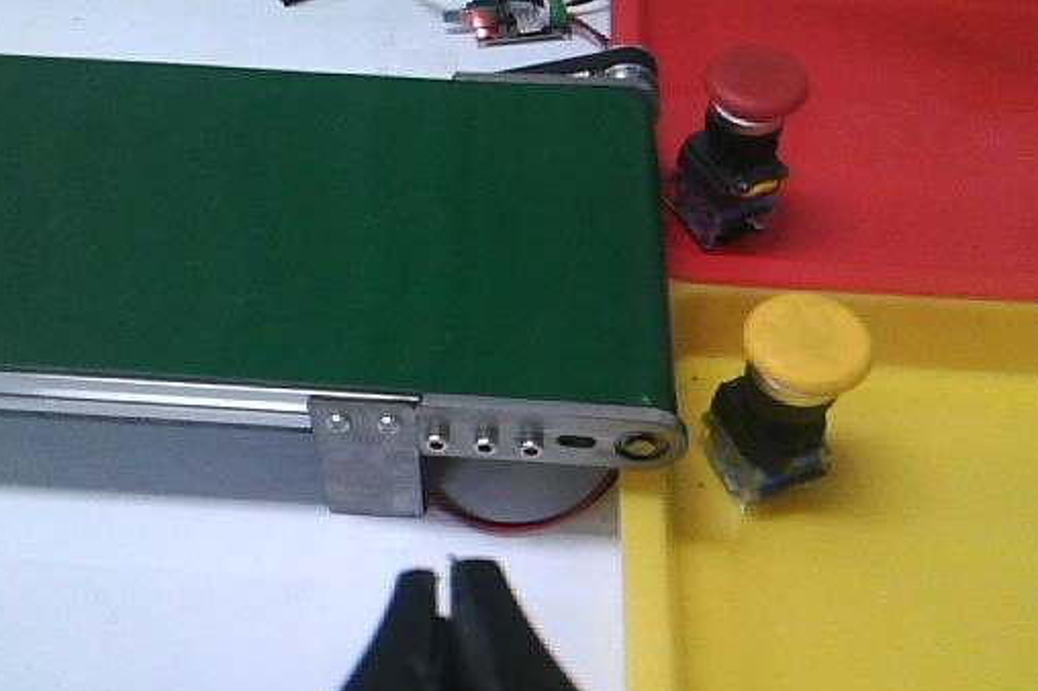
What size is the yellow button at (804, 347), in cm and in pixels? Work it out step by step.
Actual size ≈ 3.6 cm
Edges: (750, 363), (866, 330)
Size in the image = √((866 - 750)² + (363 - 330)²) = 121 px
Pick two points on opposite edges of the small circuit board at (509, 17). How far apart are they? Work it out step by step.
Actual size ≈ 6.0 cm
Edges: (451, 24), (566, 11)
Size in the image = √((566 - 451)² + (24 - 11)²) = 116 px
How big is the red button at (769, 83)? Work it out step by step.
Actual size ≈ 3.6 cm
Edges: (705, 83), (808, 83)
Size in the image = 808 - 705 = 103 px
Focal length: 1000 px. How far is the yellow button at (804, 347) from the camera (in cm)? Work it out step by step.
Distance from the camera = focal length × actual size / size in the image = 1000 × 3.6 / 121 = 29.8 cm
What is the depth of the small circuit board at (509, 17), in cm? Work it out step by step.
Distance from the camera = focal length × actual size / size in the image = 1000 × 6.0 / 116 = 51.7 cm
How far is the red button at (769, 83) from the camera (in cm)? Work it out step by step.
Distance from the camera = focal length × actual size / size in the image = 1000 × 3.6 / 103 = 35.0 cm
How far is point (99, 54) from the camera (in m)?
0.51
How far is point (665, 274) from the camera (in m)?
0.33
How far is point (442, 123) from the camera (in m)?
0.37
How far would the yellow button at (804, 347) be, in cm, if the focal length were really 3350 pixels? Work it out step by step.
Distance from the camera = focal length × actual size / size in the image = 3350 × 3.6 / 121 = 99.7 cm
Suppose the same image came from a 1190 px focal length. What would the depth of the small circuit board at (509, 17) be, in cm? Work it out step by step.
Distance from the camera = focal length × actual size / size in the image = 1190 × 6.0 / 116 = 61.6 cm
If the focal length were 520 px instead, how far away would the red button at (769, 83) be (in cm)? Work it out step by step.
Distance from the camera = focal length × actual size / size in the image = 520 × 3.6 / 103 = 18.2 cm
